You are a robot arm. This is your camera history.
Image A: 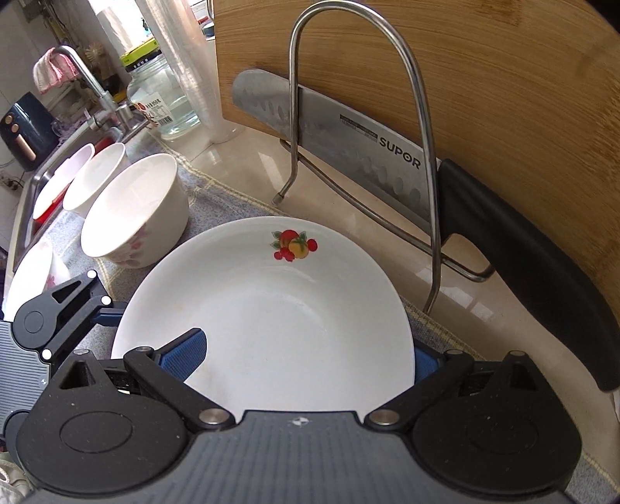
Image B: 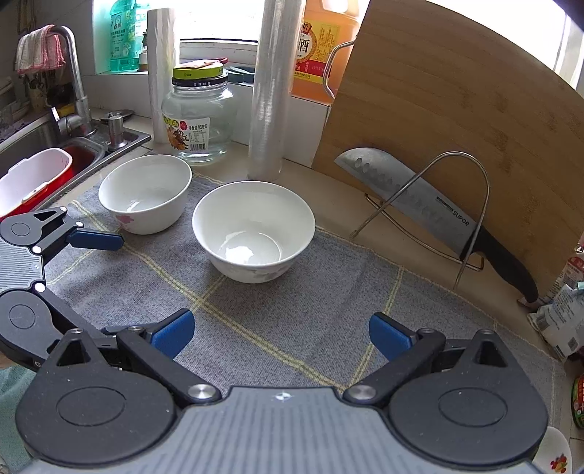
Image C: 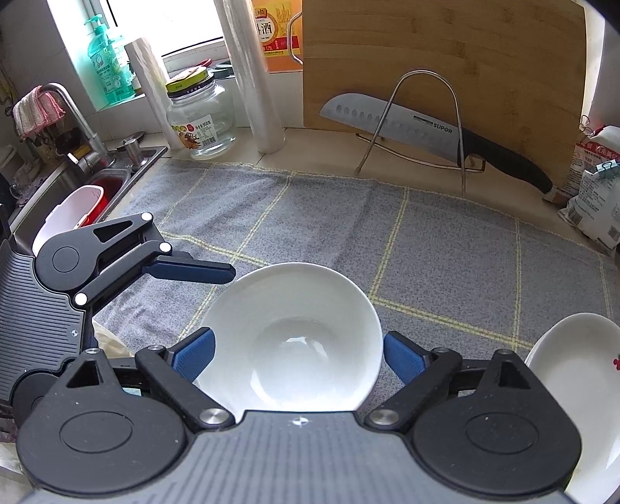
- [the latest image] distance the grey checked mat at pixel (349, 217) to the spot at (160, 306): 23.5 cm.
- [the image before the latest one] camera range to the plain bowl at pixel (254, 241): 28.3 cm.
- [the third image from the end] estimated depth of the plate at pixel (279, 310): 17.6 cm.
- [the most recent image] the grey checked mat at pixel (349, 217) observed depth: 32.0 cm.
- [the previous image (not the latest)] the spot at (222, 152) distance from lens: 39.8 cm.
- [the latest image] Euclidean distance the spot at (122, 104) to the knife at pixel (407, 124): 67.5 cm.
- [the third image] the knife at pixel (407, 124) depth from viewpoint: 28.5 cm.
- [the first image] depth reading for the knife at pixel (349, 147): 13.7 cm.
